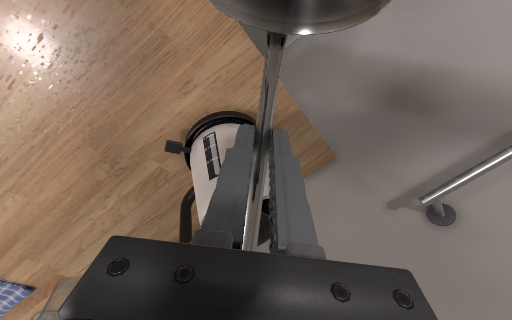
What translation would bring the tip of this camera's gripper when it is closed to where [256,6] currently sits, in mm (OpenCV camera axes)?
(-4, -74, -29)

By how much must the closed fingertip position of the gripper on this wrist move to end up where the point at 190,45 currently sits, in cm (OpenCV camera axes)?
(-11.2, -17.2, 21.8)

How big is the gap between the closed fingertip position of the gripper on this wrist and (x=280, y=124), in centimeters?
35.1

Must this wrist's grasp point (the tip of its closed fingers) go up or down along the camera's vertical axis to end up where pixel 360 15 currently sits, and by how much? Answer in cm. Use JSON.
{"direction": "up", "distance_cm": 5.8}

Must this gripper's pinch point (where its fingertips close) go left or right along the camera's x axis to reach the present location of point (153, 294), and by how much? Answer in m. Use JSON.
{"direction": "left", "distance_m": 0.026}

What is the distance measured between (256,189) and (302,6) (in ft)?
0.39

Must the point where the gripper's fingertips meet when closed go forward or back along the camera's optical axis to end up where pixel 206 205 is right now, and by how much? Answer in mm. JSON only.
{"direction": "forward", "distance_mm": 168}

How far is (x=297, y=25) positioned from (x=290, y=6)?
1.1 cm

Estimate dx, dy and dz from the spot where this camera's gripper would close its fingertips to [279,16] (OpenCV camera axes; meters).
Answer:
(0.010, -0.071, -0.025)

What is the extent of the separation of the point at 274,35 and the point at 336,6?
0.04 meters

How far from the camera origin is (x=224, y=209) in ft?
0.29

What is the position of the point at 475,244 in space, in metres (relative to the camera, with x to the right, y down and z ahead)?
(0.326, 0.126, 0.350)

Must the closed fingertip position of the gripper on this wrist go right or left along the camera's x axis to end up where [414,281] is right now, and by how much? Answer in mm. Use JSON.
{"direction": "right", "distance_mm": 36}

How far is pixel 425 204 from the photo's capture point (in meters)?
0.35

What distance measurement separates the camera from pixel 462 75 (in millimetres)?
516

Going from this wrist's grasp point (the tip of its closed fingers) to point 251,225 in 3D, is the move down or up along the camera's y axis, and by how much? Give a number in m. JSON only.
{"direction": "down", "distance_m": 0.065}

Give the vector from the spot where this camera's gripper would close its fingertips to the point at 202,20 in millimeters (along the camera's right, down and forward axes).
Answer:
(-88, -202, 201)

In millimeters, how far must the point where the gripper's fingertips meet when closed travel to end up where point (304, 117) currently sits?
367

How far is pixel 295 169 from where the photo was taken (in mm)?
119

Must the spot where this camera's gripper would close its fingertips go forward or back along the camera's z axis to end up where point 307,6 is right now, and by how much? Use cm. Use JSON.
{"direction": "back", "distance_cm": 2.9}
